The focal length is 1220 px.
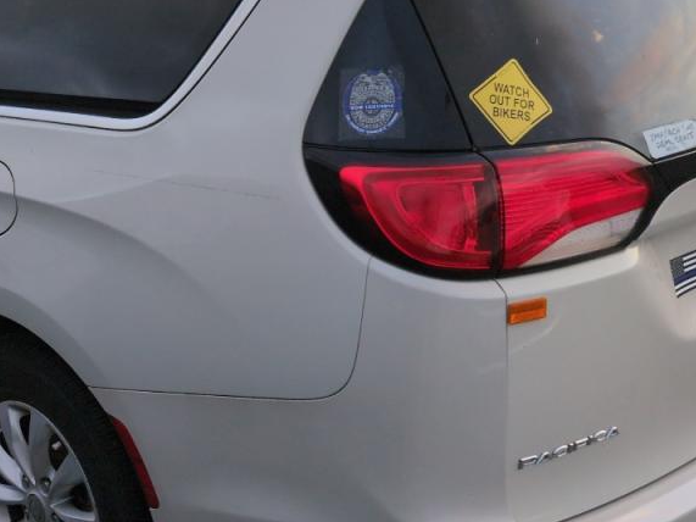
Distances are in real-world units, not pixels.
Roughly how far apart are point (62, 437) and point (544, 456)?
1011 millimetres

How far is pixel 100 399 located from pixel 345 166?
2.38 feet

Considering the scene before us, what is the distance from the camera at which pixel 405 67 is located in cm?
208

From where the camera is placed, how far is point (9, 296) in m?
2.52

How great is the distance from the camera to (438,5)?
2106 mm

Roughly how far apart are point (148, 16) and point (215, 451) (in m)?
0.88

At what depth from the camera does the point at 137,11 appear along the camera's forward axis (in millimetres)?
2448

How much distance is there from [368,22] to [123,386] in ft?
2.74

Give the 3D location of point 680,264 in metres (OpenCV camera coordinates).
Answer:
(0.61, 0.00, 2.35)

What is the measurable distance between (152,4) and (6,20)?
0.48m

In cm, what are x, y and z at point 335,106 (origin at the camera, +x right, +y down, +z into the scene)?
(-2, -27, 210)

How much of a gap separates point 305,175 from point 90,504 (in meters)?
0.95

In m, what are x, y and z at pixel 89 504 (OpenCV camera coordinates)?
(-0.56, 0.52, 2.61)

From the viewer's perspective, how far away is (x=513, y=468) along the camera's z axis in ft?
6.95

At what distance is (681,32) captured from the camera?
2.42 m

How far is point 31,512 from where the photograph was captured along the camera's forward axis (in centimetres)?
272

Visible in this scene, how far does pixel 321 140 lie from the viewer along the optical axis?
2099 mm

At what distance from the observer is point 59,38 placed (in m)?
2.59
